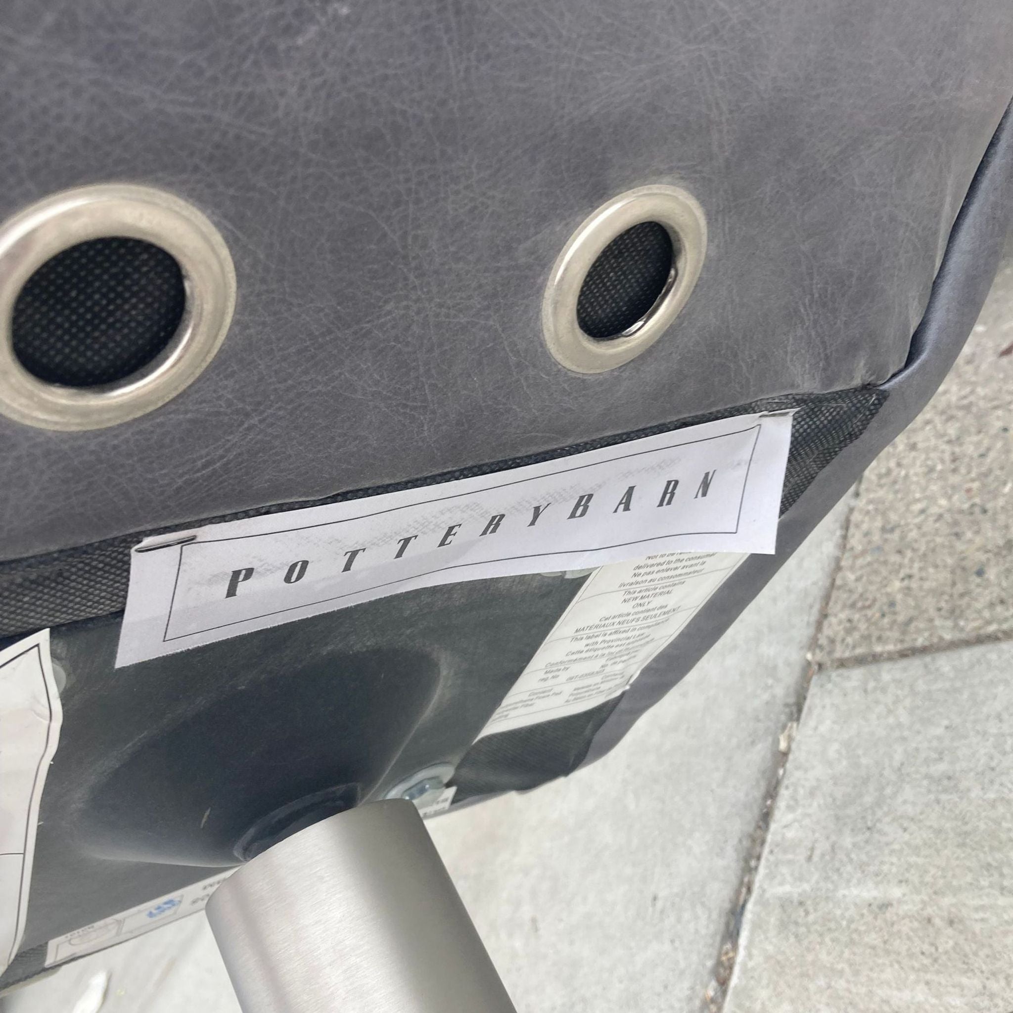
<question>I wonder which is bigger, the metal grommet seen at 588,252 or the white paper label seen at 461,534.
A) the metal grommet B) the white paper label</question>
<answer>B) the white paper label</answer>
